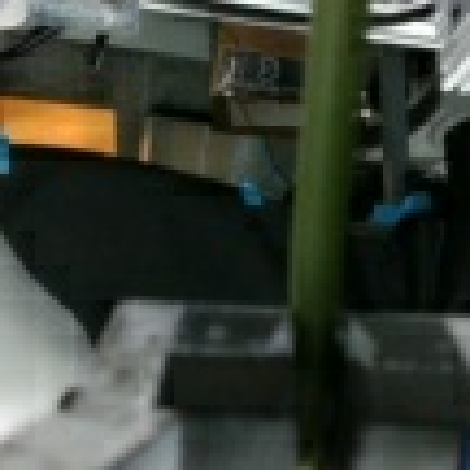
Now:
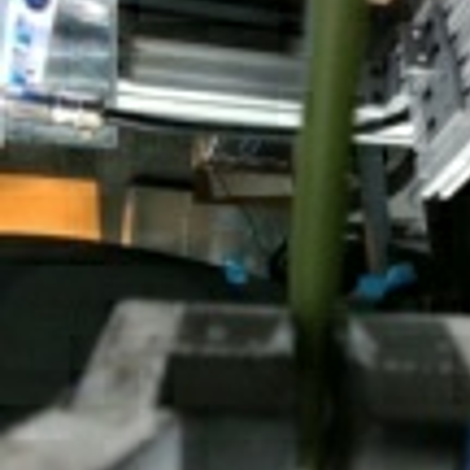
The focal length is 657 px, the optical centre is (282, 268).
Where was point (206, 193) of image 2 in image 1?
[224, 123]
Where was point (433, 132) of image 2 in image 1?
[456, 21]
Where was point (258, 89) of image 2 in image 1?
out of view
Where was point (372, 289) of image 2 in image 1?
[386, 218]
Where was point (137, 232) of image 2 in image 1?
[154, 164]
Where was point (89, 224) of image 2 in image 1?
[107, 153]
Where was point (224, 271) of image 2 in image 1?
[240, 192]
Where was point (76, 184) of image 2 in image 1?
[94, 113]
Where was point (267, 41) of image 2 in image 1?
out of view
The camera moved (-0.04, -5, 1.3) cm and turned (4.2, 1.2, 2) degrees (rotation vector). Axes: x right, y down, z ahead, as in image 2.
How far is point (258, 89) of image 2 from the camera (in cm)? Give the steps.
Match in image 1: out of view, so can't triangulate
Depth: about 57.9 cm
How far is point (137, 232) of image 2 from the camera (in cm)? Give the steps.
Match in image 1: (154, 164)
Lens distortion: small
With the camera's turn undone = (154, 164) rotated by (-4.2, -1.2, -2) degrees = (138, 217)
Shift in y = 217 - 232 = -15 px
Pixels from centre = 217 - 268 = -51 px
Depth = (focal length * move down - pixels from centre * move ahead) / shift = (657 * (-5) - (-51) * 1.3) / (-15) = (-3285 - (-66.3)) / (-15) = -3218.7 / (-15) = 214.6 cm
